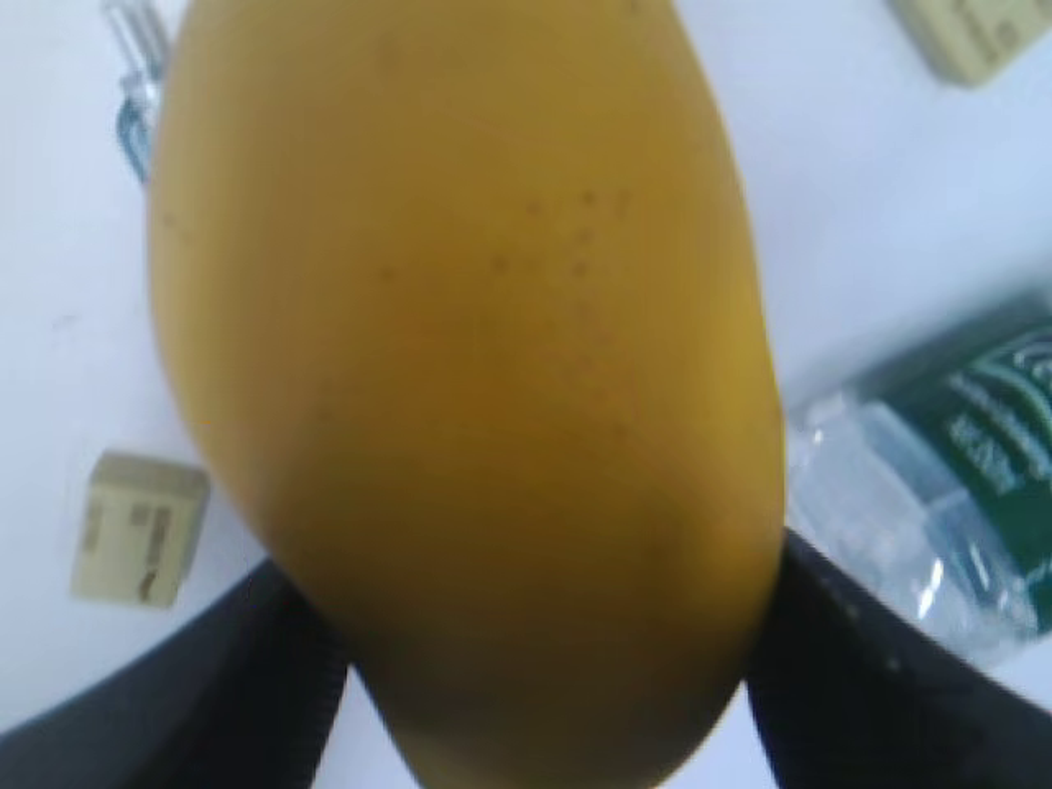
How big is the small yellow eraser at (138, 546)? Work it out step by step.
Physical span ~ 3.2 cm
Opposite edges: (128, 602), (154, 460)
Span in the image = sqrt((154 - 128)**2 + (602 - 460)**2) = 144 px
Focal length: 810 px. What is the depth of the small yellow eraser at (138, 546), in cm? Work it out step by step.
Depth = focal length * physical span / span in the image = 810 * 3.2 / 144 = 18.0 cm
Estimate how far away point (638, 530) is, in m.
0.077
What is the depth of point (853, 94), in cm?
15.8
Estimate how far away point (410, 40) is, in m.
0.063
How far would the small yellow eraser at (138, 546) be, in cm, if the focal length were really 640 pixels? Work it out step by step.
Depth = focal length * physical span / span in the image = 640 * 3.2 / 144 = 14.2 cm
